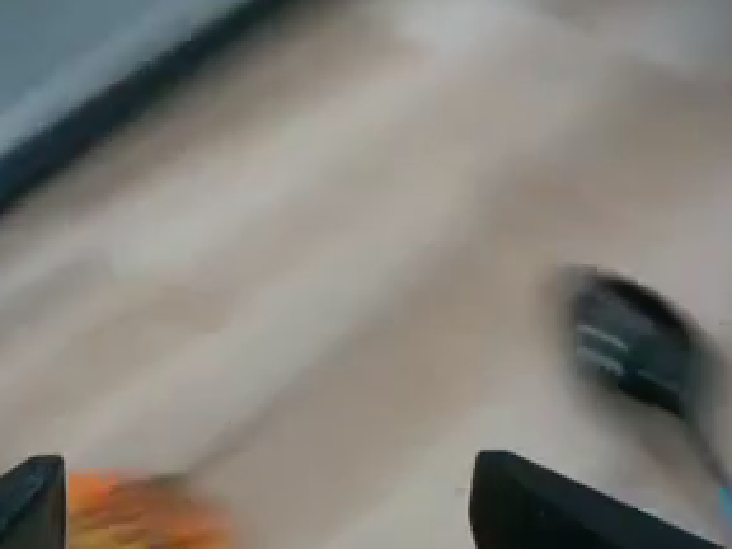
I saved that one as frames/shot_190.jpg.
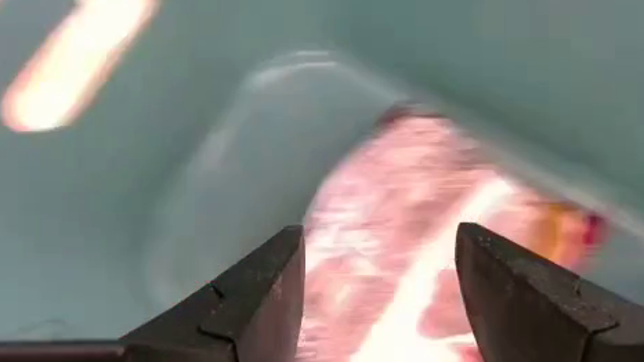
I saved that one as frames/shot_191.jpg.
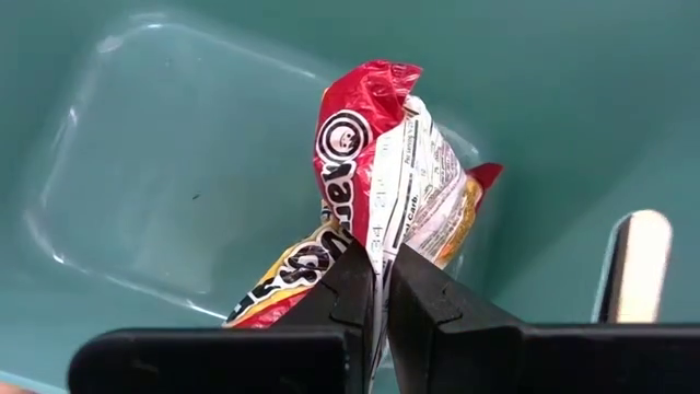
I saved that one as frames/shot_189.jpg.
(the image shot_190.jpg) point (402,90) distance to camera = 37.9 cm
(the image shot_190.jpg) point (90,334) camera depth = 30.8 cm
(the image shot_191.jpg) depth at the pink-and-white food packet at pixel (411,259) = 20.2 cm
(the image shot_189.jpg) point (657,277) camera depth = 11.9 cm
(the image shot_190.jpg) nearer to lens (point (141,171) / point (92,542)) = point (92,542)
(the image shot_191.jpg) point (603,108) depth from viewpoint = 16.3 cm
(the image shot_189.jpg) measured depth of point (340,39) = 17.8 cm
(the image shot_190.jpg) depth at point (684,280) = 34.7 cm
